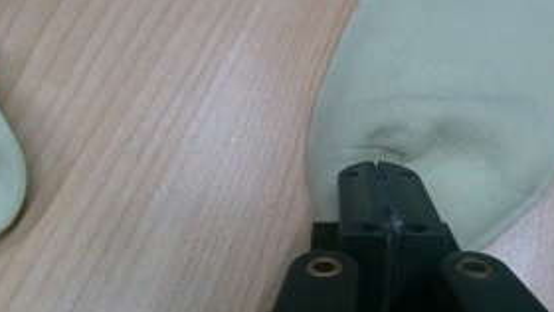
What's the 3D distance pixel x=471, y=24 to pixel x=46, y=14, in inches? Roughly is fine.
About 6 inches
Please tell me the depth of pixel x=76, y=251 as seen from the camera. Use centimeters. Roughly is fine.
About 12 centimeters
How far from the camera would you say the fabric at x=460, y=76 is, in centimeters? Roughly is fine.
About 11 centimeters
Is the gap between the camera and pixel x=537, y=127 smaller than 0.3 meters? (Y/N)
Y
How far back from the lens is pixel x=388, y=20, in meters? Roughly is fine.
About 0.14 meters
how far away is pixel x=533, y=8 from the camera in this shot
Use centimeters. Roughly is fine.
About 14 centimeters
